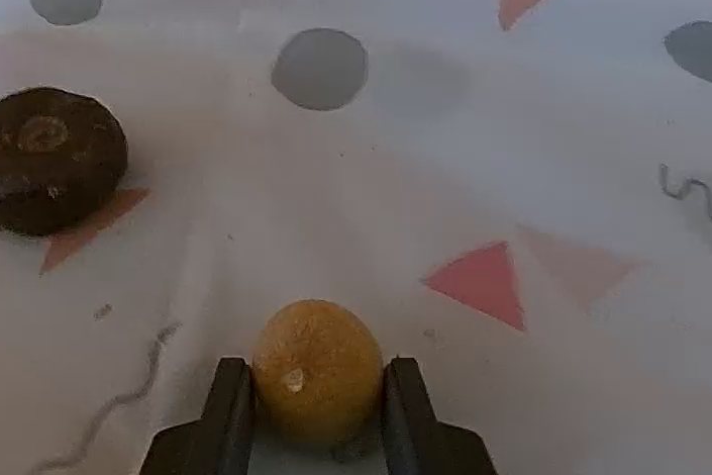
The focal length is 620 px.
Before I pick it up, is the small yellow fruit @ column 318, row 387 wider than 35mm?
No
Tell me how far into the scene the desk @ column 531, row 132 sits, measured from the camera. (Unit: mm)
171mm
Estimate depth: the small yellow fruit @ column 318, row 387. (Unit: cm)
11cm
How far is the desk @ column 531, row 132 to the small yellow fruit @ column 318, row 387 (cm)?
10cm
